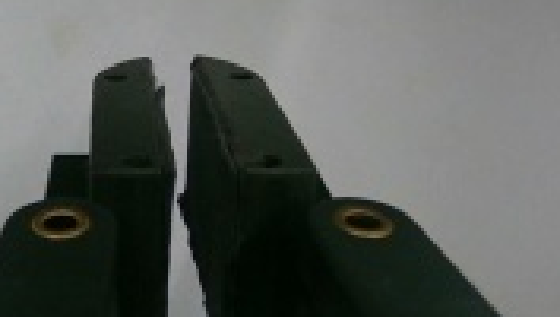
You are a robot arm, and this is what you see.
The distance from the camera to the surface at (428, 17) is 20.0 centimeters.
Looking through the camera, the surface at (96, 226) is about 7.2 centimeters away.
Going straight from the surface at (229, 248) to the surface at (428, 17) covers 13.5 centimeters.
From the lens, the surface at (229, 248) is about 8.3 centimeters away.
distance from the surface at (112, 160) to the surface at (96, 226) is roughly 1.1 centimeters
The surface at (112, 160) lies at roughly 8.1 centimeters from the camera.
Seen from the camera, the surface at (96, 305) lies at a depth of 6.1 centimeters.
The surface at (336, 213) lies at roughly 7.9 centimeters from the camera.
